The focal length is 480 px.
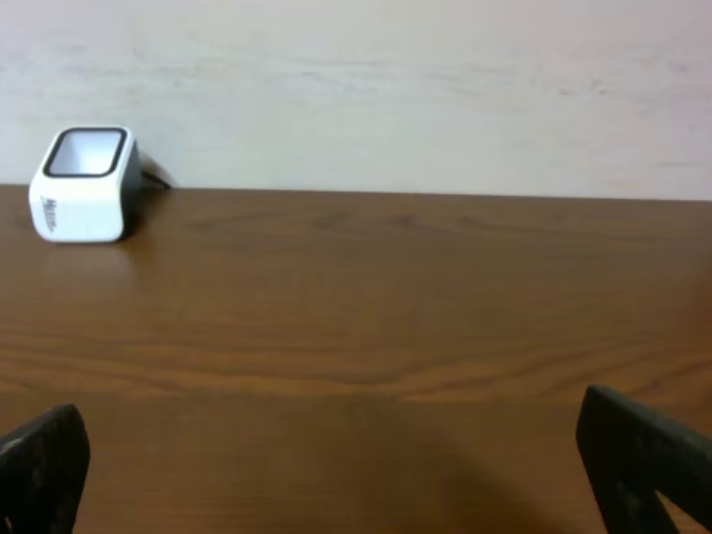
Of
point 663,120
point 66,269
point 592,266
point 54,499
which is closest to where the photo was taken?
point 54,499

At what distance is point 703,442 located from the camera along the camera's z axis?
0.071 metres

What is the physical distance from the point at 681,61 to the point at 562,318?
0.363 meters

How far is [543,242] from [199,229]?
0.368m

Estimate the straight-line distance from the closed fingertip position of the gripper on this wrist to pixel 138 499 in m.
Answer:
0.206

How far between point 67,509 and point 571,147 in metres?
0.635

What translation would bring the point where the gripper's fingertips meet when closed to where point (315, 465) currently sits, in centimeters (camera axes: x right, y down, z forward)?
(-1.7, 7.9, 18.0)

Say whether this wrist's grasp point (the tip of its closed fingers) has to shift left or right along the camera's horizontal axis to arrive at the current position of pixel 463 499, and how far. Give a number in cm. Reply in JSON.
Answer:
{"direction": "right", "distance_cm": 6.5}

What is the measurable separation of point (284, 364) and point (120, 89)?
15.83 inches

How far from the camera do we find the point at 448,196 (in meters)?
0.617

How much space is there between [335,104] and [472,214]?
20.5cm

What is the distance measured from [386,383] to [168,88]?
1.394ft

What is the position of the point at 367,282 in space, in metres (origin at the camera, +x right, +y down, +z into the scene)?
(0.009, 0.014, 0.438)

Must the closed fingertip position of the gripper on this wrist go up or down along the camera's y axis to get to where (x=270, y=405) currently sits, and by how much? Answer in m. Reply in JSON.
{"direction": "down", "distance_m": 0.055}

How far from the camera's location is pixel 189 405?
30.4 centimetres

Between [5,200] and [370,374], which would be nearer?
[370,374]

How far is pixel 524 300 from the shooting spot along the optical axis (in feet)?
1.415

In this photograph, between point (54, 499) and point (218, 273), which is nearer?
point (54, 499)

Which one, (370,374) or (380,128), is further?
(380,128)

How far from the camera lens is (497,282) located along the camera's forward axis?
0.452 meters

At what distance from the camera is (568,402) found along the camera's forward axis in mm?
331

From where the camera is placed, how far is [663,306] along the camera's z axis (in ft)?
1.434

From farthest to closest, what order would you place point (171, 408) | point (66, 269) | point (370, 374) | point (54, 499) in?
point (66, 269) → point (370, 374) → point (171, 408) → point (54, 499)

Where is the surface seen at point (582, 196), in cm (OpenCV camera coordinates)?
(28.9, -9.1, 63.7)

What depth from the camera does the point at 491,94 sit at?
0.563 meters

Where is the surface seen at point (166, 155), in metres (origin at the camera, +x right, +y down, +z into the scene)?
(-0.234, -0.139, 0.578)

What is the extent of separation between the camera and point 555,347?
378mm
